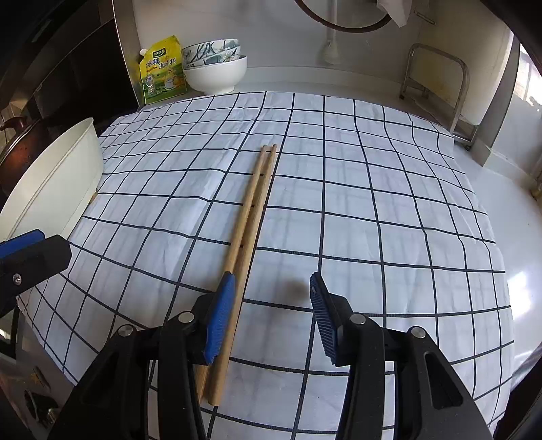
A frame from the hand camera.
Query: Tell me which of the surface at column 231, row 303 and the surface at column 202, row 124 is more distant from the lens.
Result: surface at column 202, row 124
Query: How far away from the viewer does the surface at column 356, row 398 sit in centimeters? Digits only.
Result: 4.0
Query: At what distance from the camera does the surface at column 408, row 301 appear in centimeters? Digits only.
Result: 11.5
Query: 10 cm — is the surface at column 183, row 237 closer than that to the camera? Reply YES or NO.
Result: NO.
